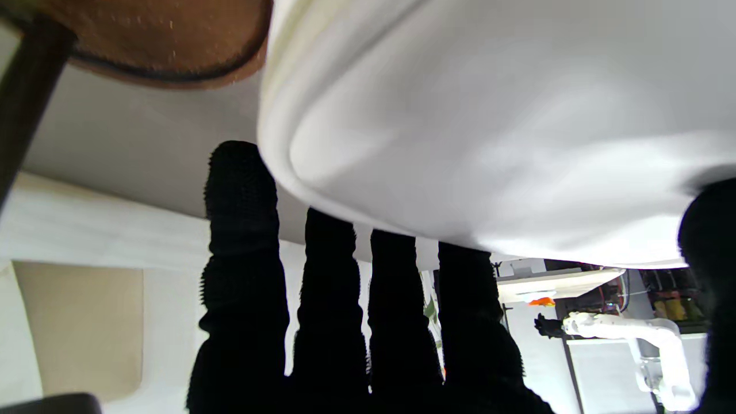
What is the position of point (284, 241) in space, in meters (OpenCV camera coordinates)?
(-0.140, 0.057, 0.489)

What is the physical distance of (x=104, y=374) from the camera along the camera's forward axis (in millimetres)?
262

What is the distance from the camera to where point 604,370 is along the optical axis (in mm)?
2834

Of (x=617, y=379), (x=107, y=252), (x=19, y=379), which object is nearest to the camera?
(x=19, y=379)

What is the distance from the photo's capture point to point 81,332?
0.26 m

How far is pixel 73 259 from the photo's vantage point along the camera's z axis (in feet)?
0.89

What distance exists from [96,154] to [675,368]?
2006 mm

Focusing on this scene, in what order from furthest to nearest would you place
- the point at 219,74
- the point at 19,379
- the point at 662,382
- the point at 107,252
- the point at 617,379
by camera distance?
the point at 617,379 > the point at 662,382 > the point at 107,252 > the point at 19,379 > the point at 219,74

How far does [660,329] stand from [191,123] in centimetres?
188.7

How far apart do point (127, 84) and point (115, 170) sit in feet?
0.42

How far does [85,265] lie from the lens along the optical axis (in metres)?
0.28

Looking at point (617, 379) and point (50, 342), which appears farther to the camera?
point (617, 379)

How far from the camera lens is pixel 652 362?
1565 mm

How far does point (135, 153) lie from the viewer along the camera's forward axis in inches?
9.38

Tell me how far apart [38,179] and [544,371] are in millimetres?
3580

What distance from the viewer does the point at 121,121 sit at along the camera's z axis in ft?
0.66

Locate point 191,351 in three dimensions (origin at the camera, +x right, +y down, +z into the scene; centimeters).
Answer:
(-19.5, 15.5, 33.0)

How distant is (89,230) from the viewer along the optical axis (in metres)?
0.29

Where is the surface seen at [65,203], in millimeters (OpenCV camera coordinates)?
(-278, -1, 277)

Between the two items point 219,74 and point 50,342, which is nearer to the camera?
point 219,74

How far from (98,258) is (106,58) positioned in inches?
8.80

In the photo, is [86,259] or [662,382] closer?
[86,259]

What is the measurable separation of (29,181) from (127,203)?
0.07 m
